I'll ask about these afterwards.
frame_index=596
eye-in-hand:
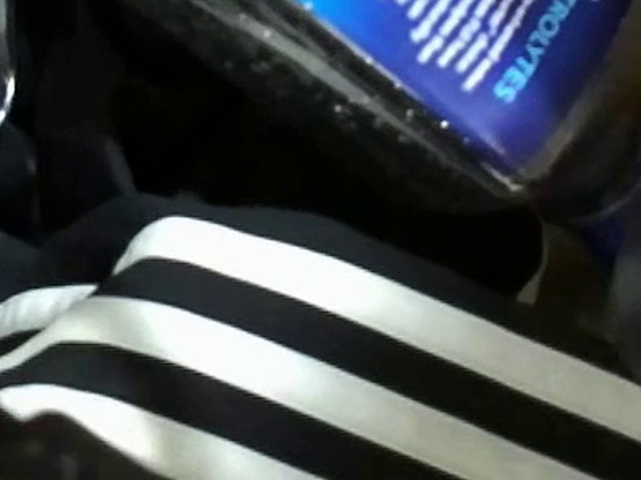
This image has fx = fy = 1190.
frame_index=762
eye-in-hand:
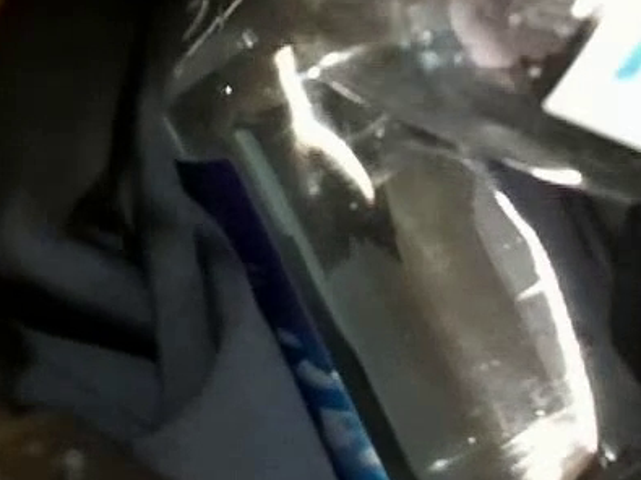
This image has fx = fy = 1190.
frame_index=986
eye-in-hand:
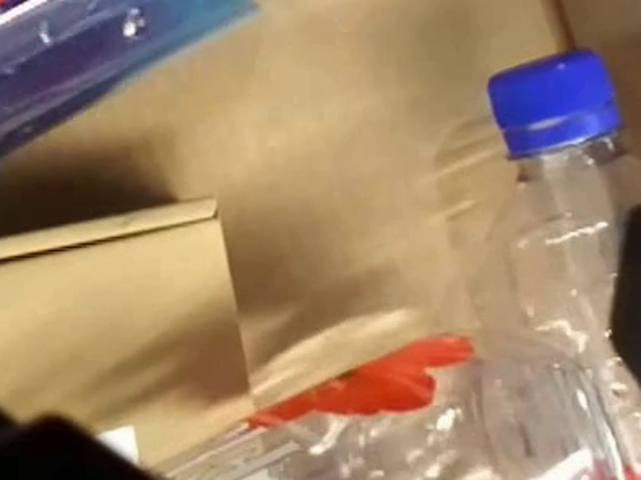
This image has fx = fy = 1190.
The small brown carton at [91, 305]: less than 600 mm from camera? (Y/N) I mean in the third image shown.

Y

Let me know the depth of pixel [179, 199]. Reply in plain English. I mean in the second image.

The camera sees pixel [179, 199] at a depth of 208 mm.

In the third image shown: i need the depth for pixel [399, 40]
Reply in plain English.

The photo places pixel [399, 40] at a depth of 360 mm.

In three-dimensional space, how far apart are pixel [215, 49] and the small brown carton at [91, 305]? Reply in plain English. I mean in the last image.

A string stretched from pixel [215, 49] to the small brown carton at [91, 305] would measure 86 mm.

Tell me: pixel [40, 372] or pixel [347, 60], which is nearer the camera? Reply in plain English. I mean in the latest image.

Of pixel [40, 372] and pixel [347, 60], nearest the camera position is pixel [40, 372].

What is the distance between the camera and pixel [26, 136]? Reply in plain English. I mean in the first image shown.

The distance from the camera to pixel [26, 136] comes out to 296 mm.

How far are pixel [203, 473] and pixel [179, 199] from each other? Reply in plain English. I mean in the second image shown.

Measured point to point, pixel [203, 473] and pixel [179, 199] are 50 mm apart.

